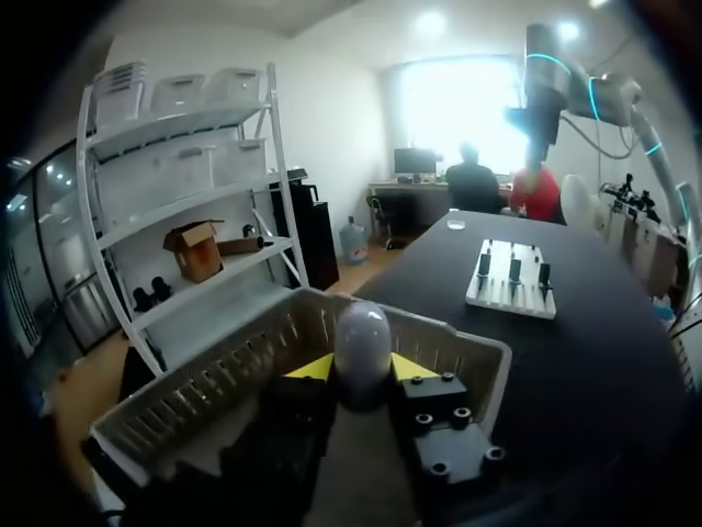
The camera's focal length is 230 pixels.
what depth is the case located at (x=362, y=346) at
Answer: 3.6 in
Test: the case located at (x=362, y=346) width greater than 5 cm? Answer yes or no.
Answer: no
